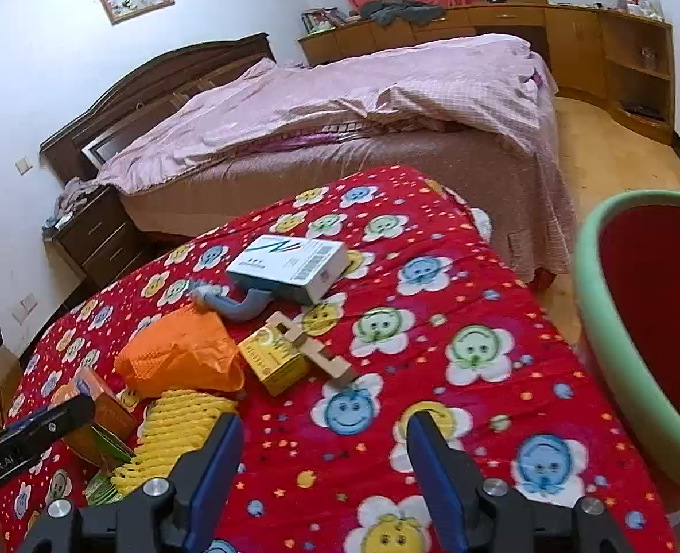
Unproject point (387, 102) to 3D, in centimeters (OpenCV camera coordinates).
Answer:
(11.1, -40.4, 74.0)

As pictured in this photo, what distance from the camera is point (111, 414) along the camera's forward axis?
7.43 inches

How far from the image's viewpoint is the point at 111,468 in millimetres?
174

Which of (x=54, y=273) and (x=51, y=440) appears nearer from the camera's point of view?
(x=51, y=440)

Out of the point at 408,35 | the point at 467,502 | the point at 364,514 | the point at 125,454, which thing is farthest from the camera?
the point at 408,35

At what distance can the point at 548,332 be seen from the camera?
16.8cm

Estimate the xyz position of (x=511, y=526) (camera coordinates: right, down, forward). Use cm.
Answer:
(3.8, 5.2, 5.5)

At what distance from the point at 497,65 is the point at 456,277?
3.545ft

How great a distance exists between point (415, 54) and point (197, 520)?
1.924 m

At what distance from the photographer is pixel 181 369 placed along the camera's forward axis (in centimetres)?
19.6

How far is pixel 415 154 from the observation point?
73.8 cm

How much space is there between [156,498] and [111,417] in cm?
17.4

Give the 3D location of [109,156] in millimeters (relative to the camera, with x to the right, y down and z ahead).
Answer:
(-1372, -790, 1728)

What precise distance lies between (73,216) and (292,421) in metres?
1.863

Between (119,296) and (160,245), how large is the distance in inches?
62.52

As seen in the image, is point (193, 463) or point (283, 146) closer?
point (193, 463)

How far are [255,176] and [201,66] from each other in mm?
1913

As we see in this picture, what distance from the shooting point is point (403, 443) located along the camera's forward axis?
147mm

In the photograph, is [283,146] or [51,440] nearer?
[51,440]

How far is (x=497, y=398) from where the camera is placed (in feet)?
0.488

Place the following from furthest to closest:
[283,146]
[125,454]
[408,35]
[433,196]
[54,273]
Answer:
[408,35]
[54,273]
[283,146]
[433,196]
[125,454]

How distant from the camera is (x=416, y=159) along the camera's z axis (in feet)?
2.430

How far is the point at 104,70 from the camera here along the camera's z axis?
162.7 centimetres
